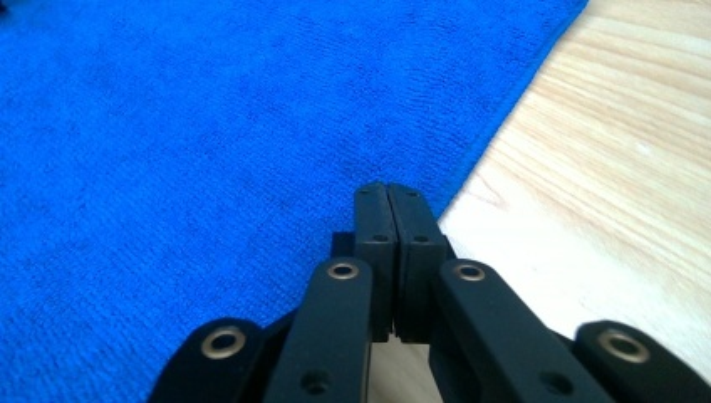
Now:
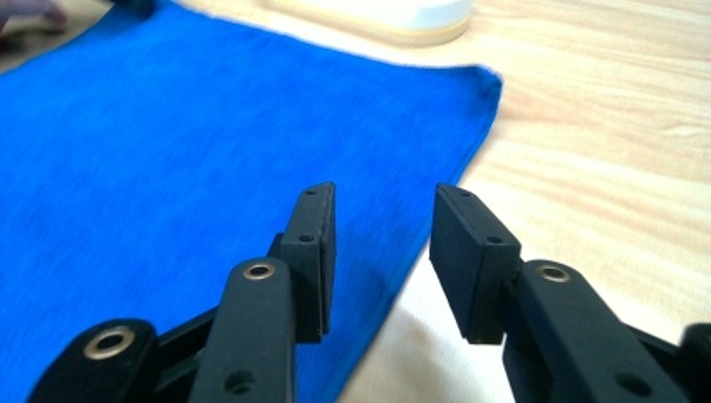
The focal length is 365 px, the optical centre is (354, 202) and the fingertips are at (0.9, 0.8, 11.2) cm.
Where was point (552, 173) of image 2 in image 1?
[657, 53]
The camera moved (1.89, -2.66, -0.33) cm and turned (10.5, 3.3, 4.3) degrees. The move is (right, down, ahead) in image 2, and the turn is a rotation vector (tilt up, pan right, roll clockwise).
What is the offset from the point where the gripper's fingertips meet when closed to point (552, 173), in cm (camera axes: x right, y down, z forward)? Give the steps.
Same point in image 1: (657, 53)
Lens distortion: small
Corrected for the turn = (657, 53) rotated by (-10.5, -3.3, -4.3) degrees = (599, 112)
Shift in y = 112 - 173 = -61 px
Pixels from centre = 112 - 202 = -90 px
Depth = (focal length × move down - pixels from centre × move ahead) / shift = (365 × (-2.66) - (-90) × (-0.33)) / (-61) = (-970.9 - 29.7) / (-61) = -1000.6 / (-61) = 16.4 cm
Right of the camera = (x - centre x) × depth / focal length = (552 - 354) × 16.4 / 365 = 8.9 cm
Down from the camera = (y - centre y) × depth / focal length = (173 - 202) × 16.4 / 365 = -1.3 cm
From the fingertips = (right, down, depth) - fingertips = (8.9, -1.3, 16.4) - (0.9, 0.8, 11.2) = (8.0, -2.1, 5.2) cm
Would closing now pinch that exact spot? no
